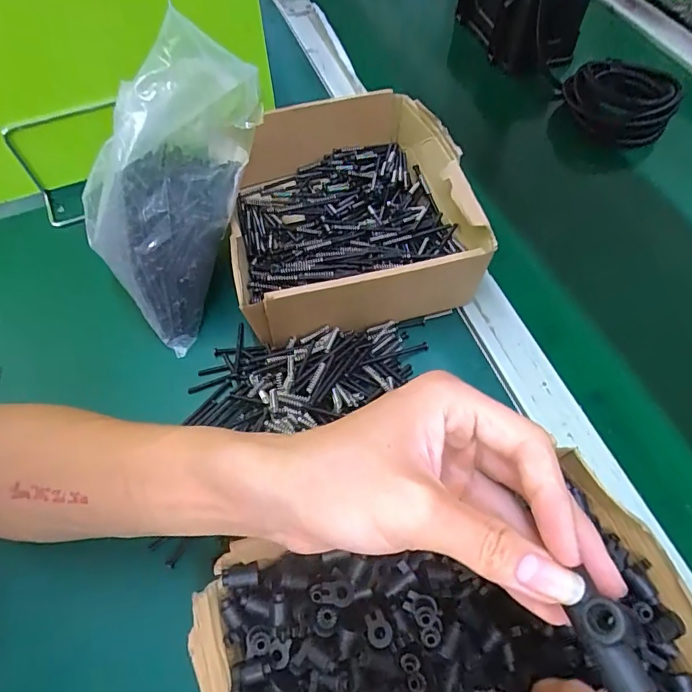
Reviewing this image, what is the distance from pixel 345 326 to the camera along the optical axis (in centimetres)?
38.0

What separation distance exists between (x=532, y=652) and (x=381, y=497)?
0.172 m

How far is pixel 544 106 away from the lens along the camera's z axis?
61.7 centimetres

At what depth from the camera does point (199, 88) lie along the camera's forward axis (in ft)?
0.966

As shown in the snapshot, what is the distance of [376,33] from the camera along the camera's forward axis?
3.126 feet

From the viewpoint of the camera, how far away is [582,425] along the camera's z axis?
35.9 centimetres

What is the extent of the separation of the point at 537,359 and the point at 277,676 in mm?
282

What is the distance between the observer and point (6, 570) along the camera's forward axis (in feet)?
1.000

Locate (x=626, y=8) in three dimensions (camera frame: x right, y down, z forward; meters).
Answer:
(0.368, -0.444, 0.636)

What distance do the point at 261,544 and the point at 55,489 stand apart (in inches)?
4.31

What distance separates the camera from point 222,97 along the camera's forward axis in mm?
299

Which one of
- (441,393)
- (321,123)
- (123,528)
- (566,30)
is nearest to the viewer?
(441,393)

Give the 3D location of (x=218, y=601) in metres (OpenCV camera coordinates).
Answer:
(-0.069, 0.139, 0.263)

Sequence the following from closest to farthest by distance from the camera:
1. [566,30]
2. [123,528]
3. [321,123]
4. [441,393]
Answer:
[441,393]
[123,528]
[321,123]
[566,30]

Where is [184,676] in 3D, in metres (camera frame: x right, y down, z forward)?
(-0.109, 0.223, 0.326)

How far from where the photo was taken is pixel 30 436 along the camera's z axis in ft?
0.880

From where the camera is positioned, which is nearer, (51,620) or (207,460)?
(207,460)

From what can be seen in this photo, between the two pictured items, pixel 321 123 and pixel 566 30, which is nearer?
pixel 321 123

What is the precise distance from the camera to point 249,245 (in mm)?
421

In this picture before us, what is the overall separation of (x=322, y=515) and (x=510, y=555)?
0.223 feet

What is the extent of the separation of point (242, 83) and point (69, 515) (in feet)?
0.878

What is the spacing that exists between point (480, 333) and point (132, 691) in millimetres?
355

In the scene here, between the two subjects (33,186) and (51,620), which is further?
(33,186)
